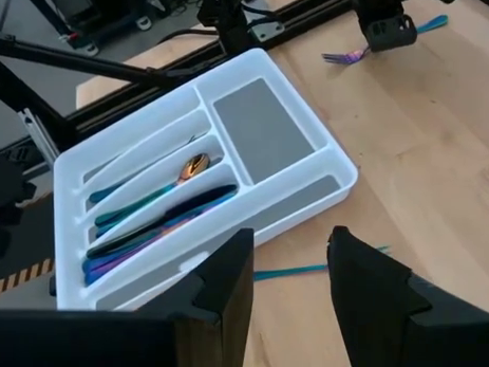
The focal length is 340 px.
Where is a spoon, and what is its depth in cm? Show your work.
Position in the image: (191, 167)
Edges: (98, 226), (208, 157)
Apparent size = √((208 − 98)² + (226 − 157)²) = 130 px
Physical size ≈ 19.2 cm
Distance = focal length × physical size / apparent size = 340 × 19.2 / 130 = 50.2 cm
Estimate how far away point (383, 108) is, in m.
0.474
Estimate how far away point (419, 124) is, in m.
0.444
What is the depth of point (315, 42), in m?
0.590
